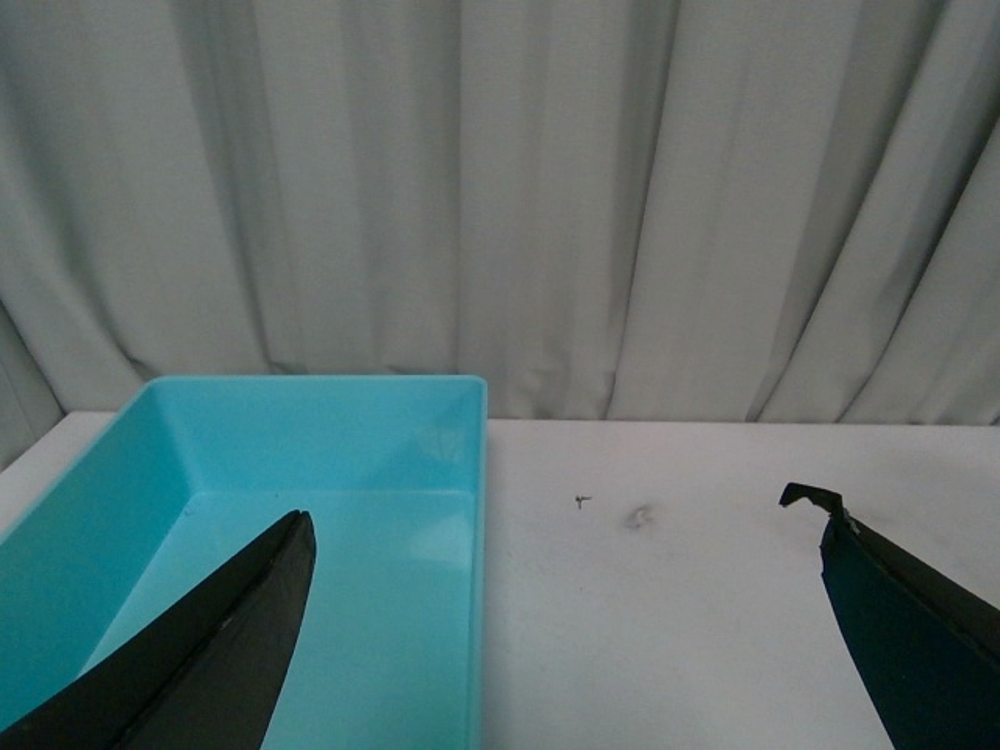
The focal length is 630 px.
(1) Are my fingertips within 70 centimetres of the teal bin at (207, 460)? Return a boolean.
Solution: True
